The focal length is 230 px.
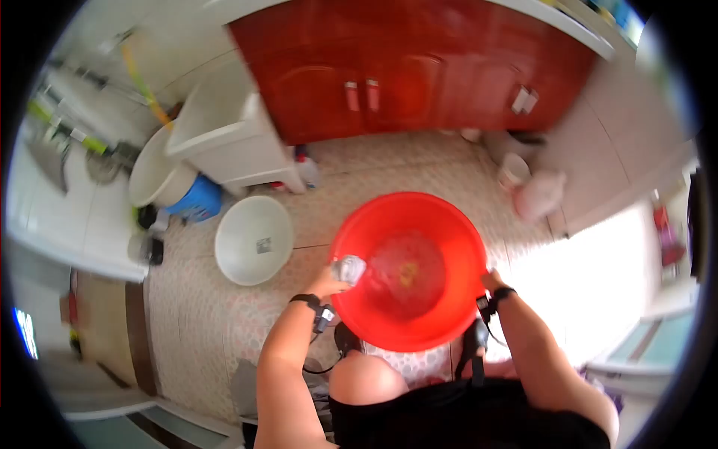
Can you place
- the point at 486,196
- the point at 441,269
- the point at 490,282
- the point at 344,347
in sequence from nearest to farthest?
the point at 490,282
the point at 344,347
the point at 441,269
the point at 486,196

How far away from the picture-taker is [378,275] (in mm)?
797

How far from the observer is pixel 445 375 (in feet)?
2.141

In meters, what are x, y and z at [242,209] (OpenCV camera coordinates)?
(-0.445, -0.063, 0.817)

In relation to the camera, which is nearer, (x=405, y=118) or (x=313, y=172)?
(x=405, y=118)

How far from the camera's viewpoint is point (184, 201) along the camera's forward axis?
757mm

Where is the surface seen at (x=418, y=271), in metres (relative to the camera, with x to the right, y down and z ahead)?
(0.221, 0.163, 0.781)

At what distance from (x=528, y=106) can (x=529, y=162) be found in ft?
1.335

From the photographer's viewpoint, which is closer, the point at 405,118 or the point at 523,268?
the point at 405,118

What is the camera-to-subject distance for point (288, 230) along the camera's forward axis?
0.770m

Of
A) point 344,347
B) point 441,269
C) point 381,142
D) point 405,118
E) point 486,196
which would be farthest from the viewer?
point 381,142

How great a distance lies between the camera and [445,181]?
2.978ft

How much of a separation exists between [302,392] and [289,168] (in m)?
0.694

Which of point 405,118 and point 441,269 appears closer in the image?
point 405,118

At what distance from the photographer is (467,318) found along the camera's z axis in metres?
0.582

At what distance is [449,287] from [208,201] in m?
1.033

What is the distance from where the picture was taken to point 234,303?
812 mm

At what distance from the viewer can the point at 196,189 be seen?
0.754 m

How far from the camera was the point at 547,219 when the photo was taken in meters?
0.780

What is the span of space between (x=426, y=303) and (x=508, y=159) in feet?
2.304

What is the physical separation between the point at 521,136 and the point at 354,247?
828 millimetres

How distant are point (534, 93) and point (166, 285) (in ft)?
5.584

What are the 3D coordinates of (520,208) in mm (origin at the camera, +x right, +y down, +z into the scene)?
(734, -77, 832)
